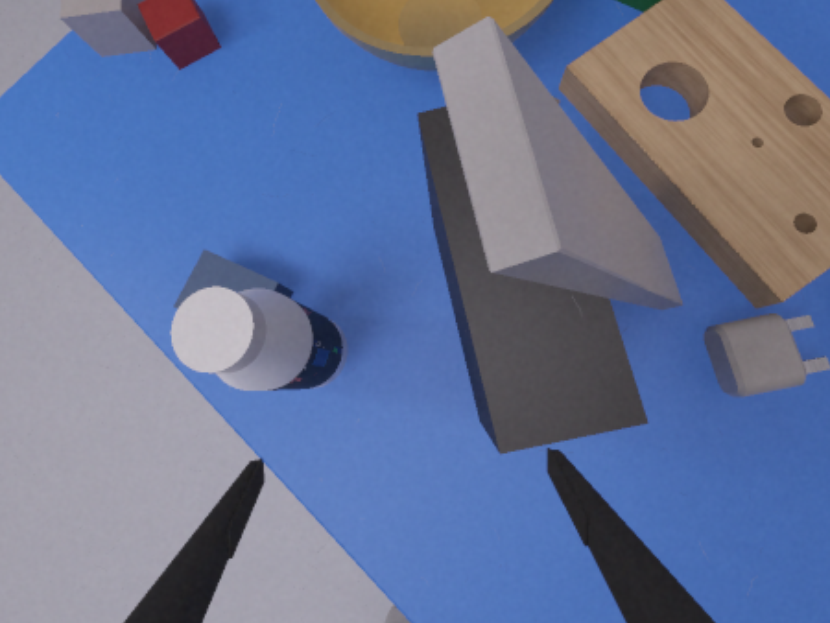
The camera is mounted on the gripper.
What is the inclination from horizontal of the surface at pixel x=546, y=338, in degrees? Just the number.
0
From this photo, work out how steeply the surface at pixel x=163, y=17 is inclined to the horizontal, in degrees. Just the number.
0
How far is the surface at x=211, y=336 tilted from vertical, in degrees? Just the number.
90
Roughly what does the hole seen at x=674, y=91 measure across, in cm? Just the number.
3.7
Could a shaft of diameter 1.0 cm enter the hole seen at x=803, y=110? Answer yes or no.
yes
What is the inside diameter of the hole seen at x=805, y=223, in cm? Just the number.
1.1
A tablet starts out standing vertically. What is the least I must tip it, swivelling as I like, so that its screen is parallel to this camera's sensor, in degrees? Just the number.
81
